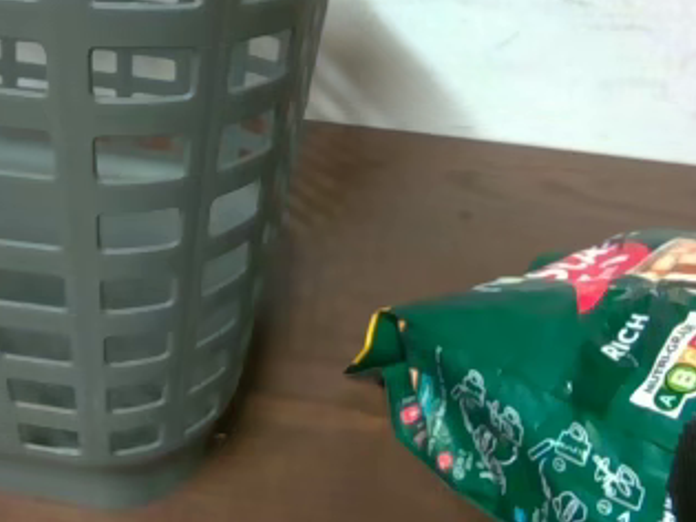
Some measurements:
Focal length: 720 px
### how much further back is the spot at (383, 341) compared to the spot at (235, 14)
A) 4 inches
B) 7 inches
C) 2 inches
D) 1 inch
B) 7 inches

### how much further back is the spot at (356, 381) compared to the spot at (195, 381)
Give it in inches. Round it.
5 inches

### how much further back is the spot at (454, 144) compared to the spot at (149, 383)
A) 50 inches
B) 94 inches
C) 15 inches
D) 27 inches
C) 15 inches

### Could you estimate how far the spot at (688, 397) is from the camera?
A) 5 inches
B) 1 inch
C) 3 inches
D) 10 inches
D) 10 inches

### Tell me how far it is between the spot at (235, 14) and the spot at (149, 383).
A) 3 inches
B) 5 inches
B) 5 inches

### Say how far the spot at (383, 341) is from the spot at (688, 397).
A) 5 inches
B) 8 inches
A) 5 inches

